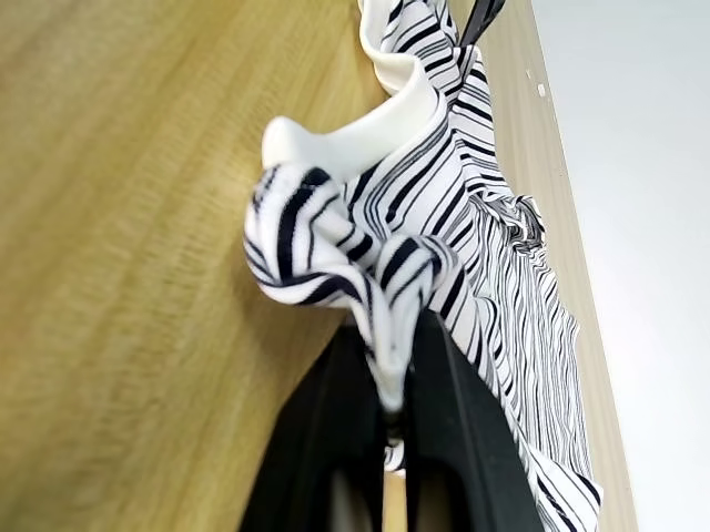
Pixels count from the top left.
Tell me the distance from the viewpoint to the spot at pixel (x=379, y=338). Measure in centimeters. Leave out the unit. 6.7
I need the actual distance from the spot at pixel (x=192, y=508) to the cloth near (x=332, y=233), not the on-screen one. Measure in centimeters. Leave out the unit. 6.8
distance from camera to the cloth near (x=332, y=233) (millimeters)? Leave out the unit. 81
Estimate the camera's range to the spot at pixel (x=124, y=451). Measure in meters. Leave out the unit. 0.065
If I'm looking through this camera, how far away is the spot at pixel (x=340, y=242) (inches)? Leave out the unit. 3.2
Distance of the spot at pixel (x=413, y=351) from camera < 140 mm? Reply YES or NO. YES.
